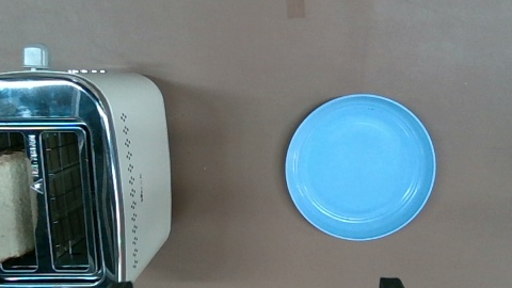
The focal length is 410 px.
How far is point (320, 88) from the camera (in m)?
0.555
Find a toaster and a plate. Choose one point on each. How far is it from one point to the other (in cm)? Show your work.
Toaster: pixel (89, 127), depth ≈ 38.4 cm
Plate: pixel (360, 162), depth ≈ 56.2 cm
Difference across the image ≈ 28.8 cm
Depth difference = 56.2 − 38.4 = 17.8 cm
Total distance = √(difference across the image² + depth difference²) = √(28.8² + 17.8²) = 33.9 cm
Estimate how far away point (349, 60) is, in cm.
54.9
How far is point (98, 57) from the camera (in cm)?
55.4
